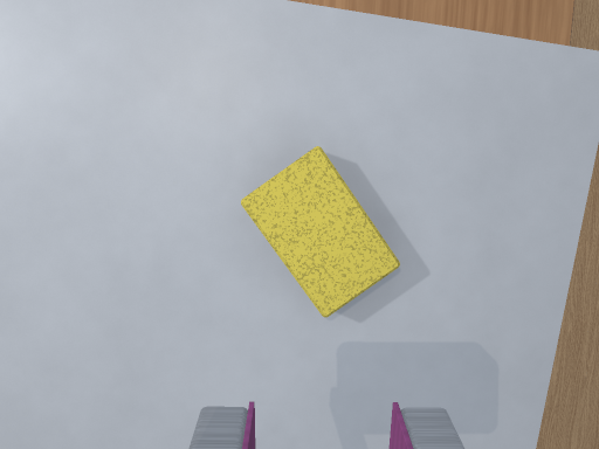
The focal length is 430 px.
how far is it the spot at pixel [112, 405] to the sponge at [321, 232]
19.7 cm

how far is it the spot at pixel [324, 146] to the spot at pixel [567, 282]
20.7 cm

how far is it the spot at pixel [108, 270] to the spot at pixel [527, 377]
31.8 cm

